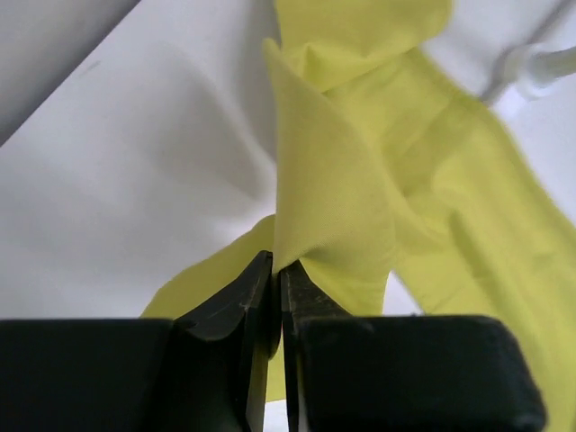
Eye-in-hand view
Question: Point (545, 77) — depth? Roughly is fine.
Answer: roughly 13in

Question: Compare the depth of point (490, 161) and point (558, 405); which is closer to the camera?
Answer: point (490, 161)

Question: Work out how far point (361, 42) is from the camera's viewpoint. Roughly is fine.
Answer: roughly 13in

